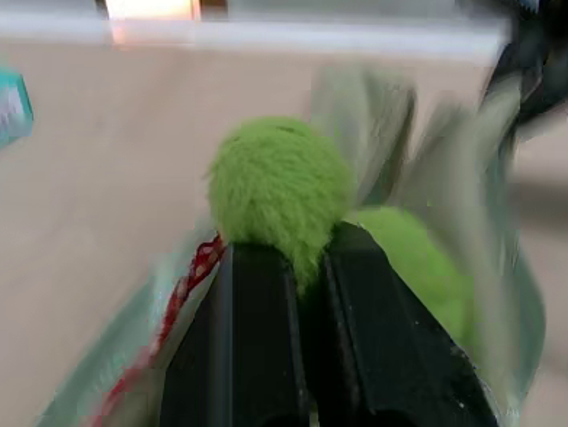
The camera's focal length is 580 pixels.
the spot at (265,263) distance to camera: 7.6 centimetres
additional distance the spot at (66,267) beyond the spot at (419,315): 25.9 centimetres
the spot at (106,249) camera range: 34.4 centimetres
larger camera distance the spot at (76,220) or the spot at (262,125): the spot at (76,220)
